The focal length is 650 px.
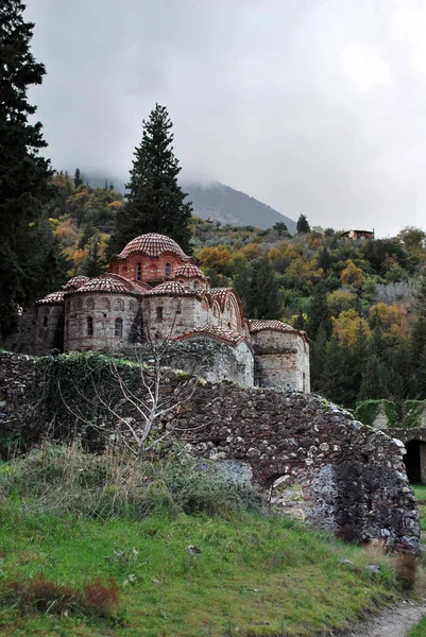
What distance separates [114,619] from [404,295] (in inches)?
2671

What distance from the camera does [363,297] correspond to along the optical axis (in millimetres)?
70625

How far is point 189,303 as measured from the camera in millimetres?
24594

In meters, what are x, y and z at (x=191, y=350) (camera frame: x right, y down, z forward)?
(-0.67, 1.02, 20.27)

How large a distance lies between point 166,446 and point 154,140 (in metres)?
36.5

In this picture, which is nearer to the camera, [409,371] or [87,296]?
[87,296]

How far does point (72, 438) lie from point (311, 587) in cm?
479

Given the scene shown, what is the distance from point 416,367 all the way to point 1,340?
1317 inches

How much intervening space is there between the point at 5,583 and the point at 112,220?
7451cm

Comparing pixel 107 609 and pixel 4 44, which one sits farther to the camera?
pixel 4 44

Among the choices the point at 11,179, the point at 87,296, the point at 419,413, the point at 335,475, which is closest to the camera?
the point at 335,475

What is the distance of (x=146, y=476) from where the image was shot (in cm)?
800

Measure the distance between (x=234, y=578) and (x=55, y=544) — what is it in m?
1.74

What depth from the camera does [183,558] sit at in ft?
20.0

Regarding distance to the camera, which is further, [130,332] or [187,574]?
[130,332]

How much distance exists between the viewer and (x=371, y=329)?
195 feet

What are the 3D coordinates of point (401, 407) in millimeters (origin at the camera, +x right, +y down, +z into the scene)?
(10159, 4792, 34938)

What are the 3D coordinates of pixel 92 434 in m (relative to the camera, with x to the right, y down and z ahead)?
(-1.85, 1.79, 9.97)

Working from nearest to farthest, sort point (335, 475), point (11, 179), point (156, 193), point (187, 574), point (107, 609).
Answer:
point (107, 609)
point (187, 574)
point (335, 475)
point (11, 179)
point (156, 193)

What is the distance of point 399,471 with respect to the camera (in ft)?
29.0

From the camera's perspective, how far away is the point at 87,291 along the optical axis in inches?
939

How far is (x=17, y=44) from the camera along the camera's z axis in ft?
55.3

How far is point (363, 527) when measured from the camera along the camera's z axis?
8.87 m
